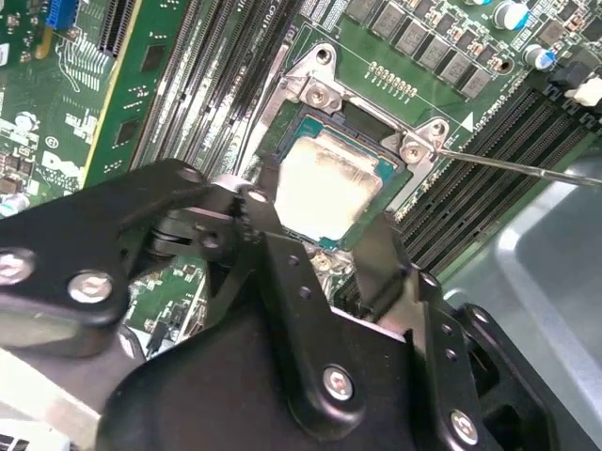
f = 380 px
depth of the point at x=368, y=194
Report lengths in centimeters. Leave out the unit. 16.3
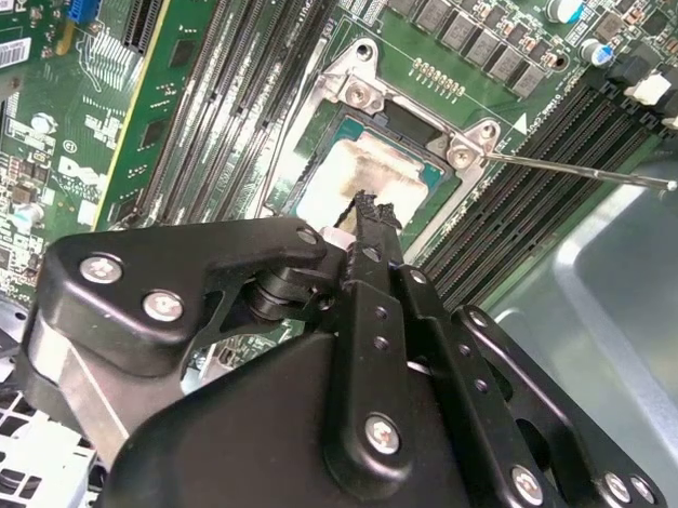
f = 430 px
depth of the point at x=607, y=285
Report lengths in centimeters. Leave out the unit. 16.9
